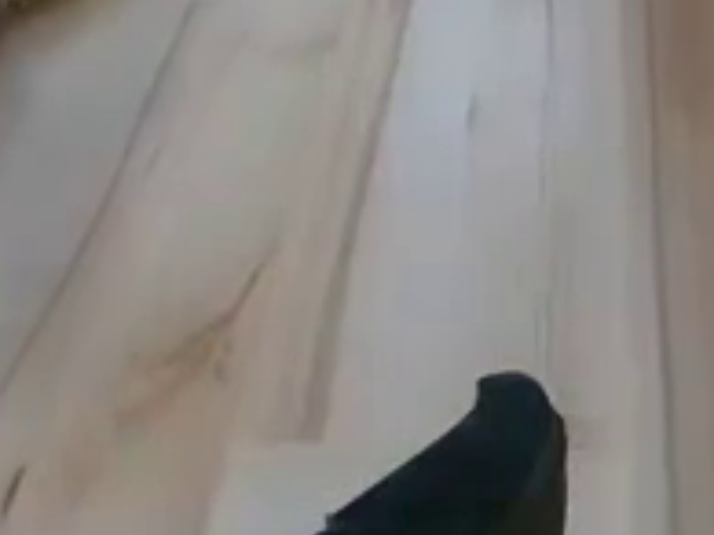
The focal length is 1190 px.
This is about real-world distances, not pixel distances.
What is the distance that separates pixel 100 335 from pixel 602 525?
0.13 meters

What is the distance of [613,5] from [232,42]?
0.12 metres

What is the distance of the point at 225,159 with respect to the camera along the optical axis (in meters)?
0.35

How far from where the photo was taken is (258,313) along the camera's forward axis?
1.000 feet

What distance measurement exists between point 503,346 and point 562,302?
0.063 ft

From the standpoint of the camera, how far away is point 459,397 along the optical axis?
0.27m

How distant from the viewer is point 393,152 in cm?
33.8

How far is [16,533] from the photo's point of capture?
27.4 centimetres

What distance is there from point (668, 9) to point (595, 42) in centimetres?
2.8

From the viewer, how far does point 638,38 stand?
356 millimetres

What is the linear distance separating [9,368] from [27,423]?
0.02 metres

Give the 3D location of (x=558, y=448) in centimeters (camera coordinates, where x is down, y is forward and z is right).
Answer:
(1.4, 9.3, 1.6)

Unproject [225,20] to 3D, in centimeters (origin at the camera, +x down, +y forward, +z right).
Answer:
(-7.9, 39.9, -4.0)

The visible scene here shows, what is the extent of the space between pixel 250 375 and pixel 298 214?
54mm

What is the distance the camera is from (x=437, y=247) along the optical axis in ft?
1.01

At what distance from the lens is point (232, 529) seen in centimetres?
26.2

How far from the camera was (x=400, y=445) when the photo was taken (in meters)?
0.27

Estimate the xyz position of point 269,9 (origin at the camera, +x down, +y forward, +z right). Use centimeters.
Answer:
(-8.4, 40.0, -2.6)
